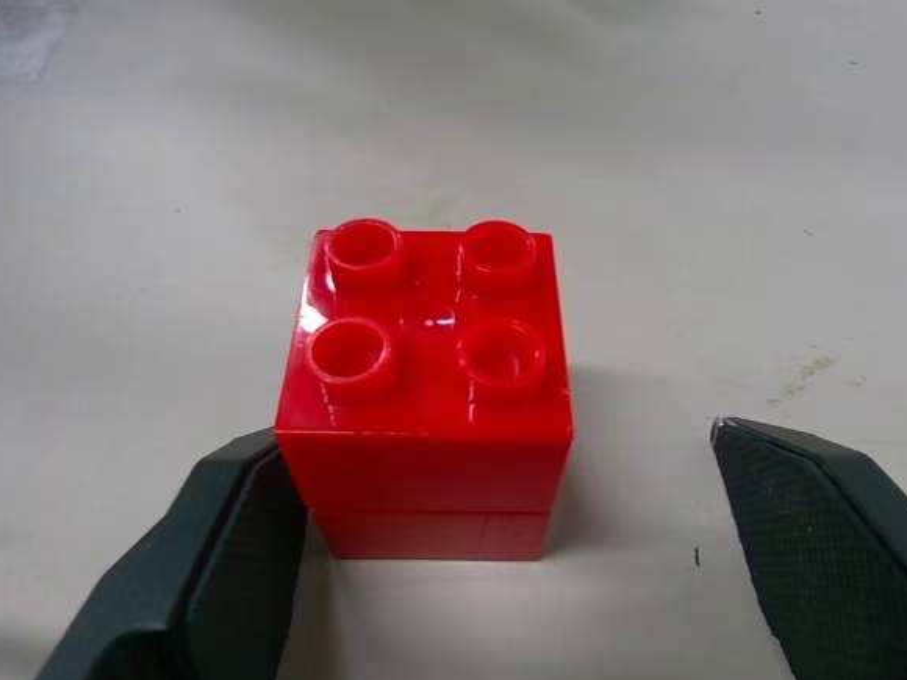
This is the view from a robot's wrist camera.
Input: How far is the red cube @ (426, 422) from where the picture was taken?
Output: 7.1 centimetres
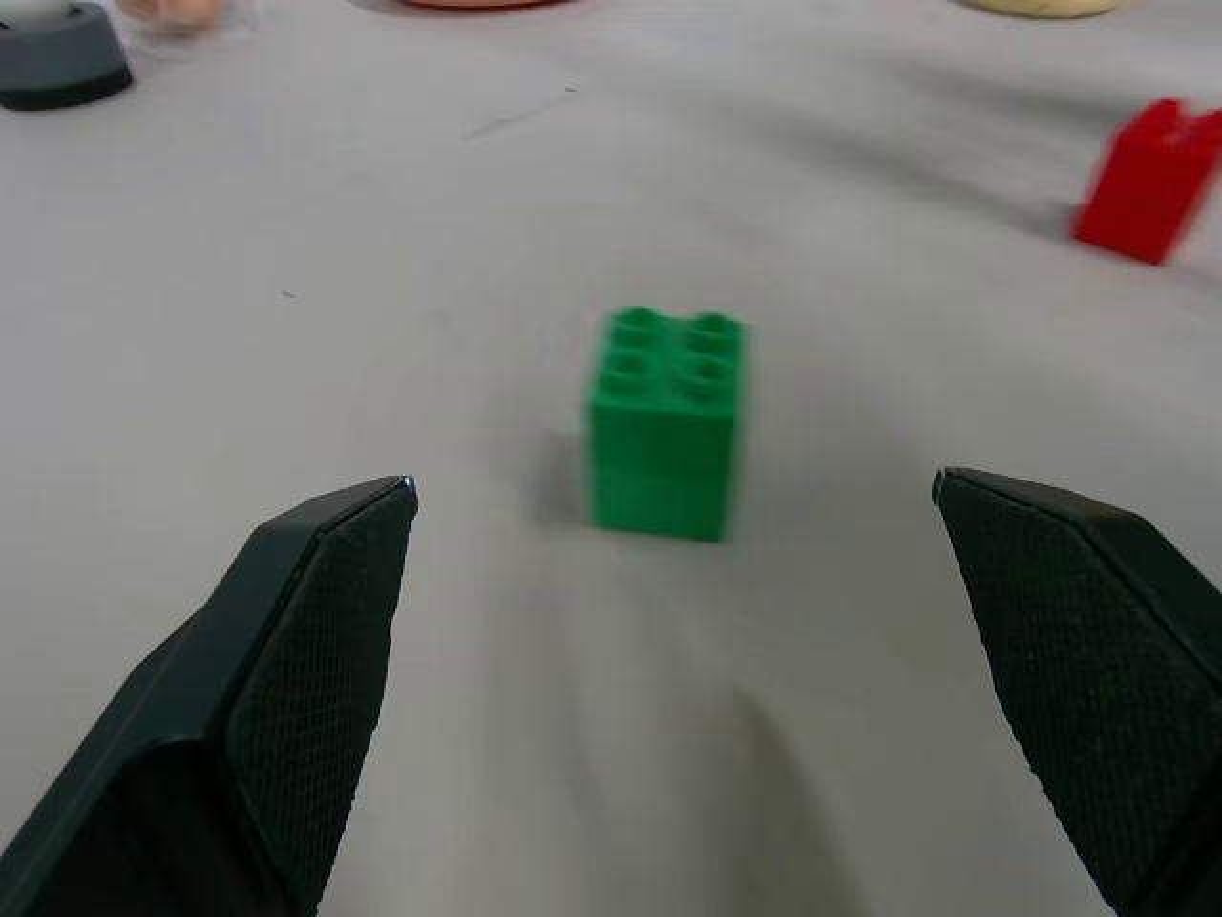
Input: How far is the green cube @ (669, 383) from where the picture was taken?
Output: 14.8 centimetres
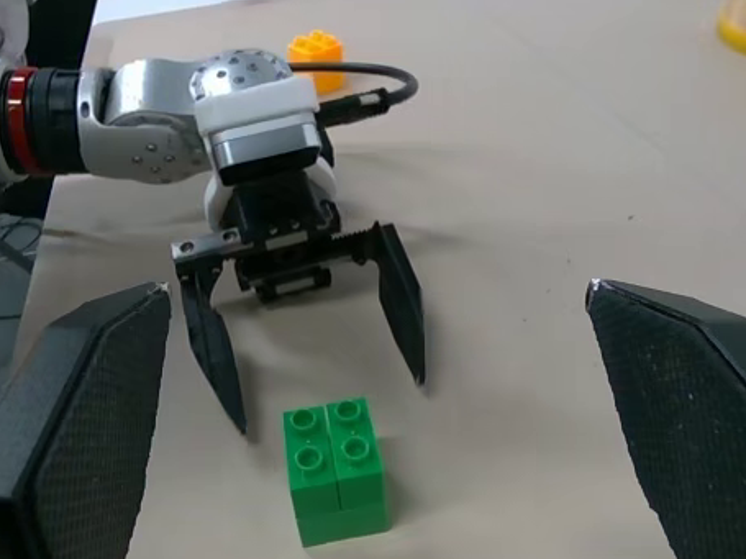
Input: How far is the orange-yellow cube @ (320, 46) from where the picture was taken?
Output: 50.3 centimetres
